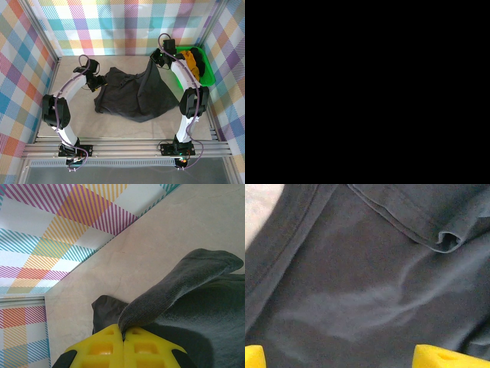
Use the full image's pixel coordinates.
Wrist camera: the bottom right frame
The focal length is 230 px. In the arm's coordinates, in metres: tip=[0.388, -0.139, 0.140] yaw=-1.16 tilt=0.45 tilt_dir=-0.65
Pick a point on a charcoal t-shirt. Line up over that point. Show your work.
Charcoal t-shirt: pixel (376, 262)
Going straight down, the gripper lands at: (283, 280)
Gap right in the picture: about 0.089 m
Gap up in the picture: about 0.008 m
Picture right, in the arm's axes = (cos(yaw), sin(yaw)) = (cos(-1.16), sin(-1.16)) = (0.399, -0.917)
Picture up, in the arm's axes = (-sin(yaw), cos(yaw)) = (0.917, 0.399)
Move = gap right * picture right + gap up * picture up = 0.089 * (0.399, -0.917) + 0.008 * (0.917, 0.399) = (0.043, -0.078) m
Goal = tip + move = (0.388, -0.139) + (0.043, -0.078) = (0.431, -0.217) m
Length of the move = sqrt(0.043^2 + (-0.078)^2) = 0.089 m
Lined up before the move (within 0.02 m)? 0.089 >= 0.02, so no
